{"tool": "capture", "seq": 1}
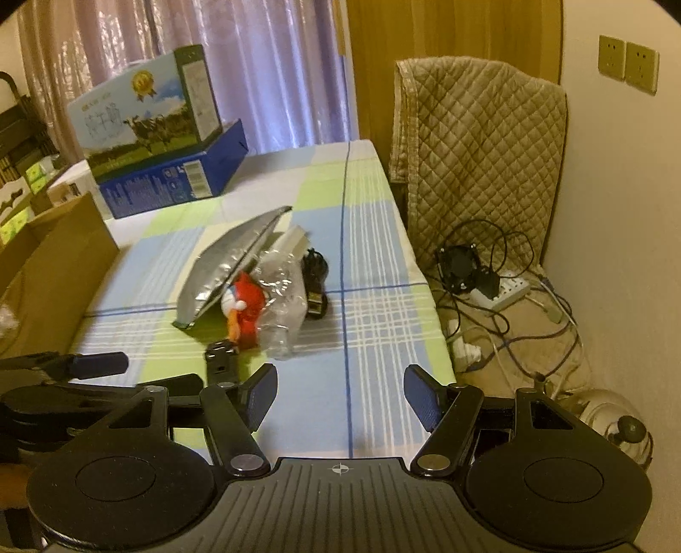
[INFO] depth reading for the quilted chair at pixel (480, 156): 60.2 cm
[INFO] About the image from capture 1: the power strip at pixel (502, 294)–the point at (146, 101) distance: 83.5 cm
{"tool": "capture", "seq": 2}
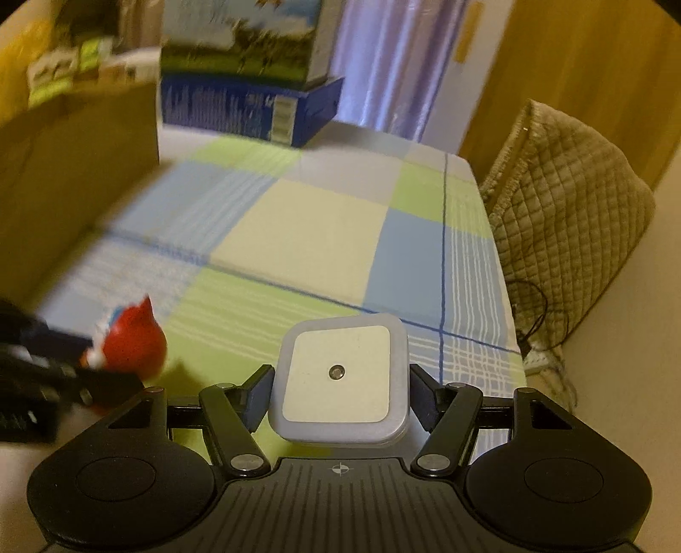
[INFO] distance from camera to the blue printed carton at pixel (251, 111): 41.9 cm
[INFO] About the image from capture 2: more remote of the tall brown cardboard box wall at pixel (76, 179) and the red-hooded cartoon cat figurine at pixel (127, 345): The tall brown cardboard box wall
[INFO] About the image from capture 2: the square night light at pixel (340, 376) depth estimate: 12.8 cm
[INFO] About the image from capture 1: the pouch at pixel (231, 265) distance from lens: 32.6 cm
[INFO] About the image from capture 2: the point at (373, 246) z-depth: 32.8 cm
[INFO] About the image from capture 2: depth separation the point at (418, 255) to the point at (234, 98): 7.3 cm
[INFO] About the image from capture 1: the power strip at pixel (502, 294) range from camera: 68.0 cm
